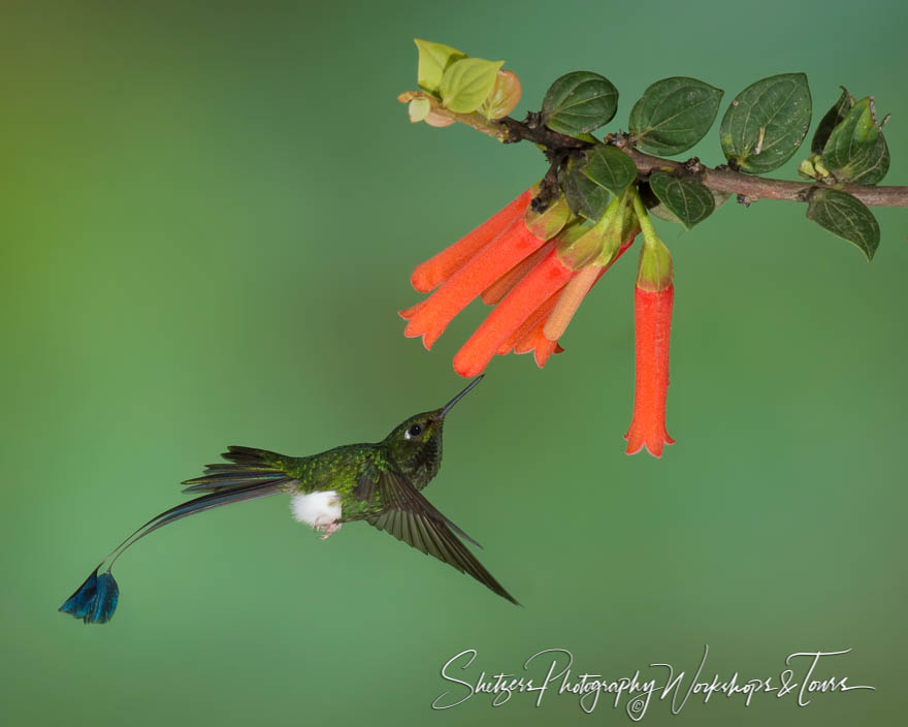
What length does the red flower tube at (651, 342) have?

About 2.1 inches

What distance separates the red flower tube at (651, 342) from the camera?

About 11.5 inches

What's the camera's distance to the flower cluster?

About 11.2 inches

how far is the flower cluster at (551, 292) from the red flower tube at (651, 342) in real life

About 1.0 inches

For this image, determine the depth of the hummingbird at (323, 500).

About 14.7 inches

